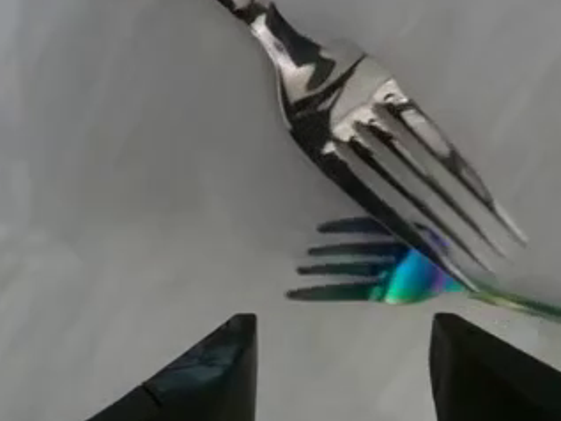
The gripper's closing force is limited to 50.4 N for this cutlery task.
What's the range from the camera to the point @ (335, 110), in cm? Roughly is fine. Leave out the unit.
Answer: 13
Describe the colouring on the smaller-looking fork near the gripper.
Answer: Iridescent rainbow sheen
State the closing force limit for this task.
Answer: The closing force limit is 50.4 N.
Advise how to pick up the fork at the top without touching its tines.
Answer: Grip it by the handle at the upper left, keeping the jaws clear of the tines.
Guess how far the point @ (515, 299) is from the lens. Give it in cm. Roughly is fine. Leave out the unit.
Answer: 17
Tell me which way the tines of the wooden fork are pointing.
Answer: The forks look like shiny metal rather than wood, and the larger one's tines point toward the lower right.
depth from camera for point (383, 121)
Give it in cm. Roughly is fine. Leave out the unit.
Answer: 14
